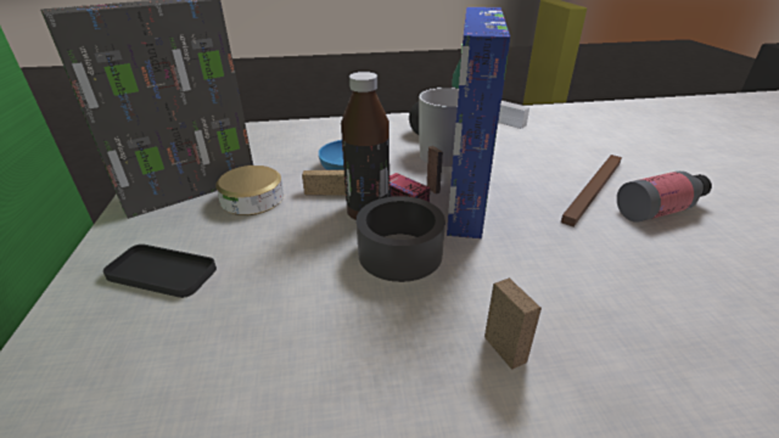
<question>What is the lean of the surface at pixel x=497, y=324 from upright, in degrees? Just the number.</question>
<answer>0</answer>
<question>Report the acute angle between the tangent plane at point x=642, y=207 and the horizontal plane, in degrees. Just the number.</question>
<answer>90</answer>
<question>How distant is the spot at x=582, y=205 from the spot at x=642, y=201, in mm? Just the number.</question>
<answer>67</answer>
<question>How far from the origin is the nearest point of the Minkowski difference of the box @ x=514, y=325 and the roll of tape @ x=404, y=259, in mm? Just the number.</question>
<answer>96</answer>
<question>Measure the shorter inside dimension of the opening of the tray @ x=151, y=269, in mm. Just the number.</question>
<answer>51</answer>
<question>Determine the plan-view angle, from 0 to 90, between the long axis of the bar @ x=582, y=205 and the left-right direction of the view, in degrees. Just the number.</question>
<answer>52</answer>
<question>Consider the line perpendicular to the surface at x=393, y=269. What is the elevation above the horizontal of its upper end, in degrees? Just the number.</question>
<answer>0</answer>
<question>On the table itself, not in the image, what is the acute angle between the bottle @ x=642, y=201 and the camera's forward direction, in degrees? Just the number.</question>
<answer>69</answer>
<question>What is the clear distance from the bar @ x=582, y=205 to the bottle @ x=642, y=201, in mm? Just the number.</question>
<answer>28</answer>
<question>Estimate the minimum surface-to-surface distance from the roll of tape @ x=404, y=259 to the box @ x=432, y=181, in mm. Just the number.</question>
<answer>95</answer>
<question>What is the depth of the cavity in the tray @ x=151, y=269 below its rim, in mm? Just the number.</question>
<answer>8</answer>
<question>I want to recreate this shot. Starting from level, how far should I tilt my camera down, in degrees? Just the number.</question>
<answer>34</answer>
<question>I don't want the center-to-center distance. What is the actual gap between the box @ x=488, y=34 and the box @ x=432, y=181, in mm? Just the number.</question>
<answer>15</answer>
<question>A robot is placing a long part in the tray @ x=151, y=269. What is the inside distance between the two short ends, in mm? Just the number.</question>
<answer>106</answer>
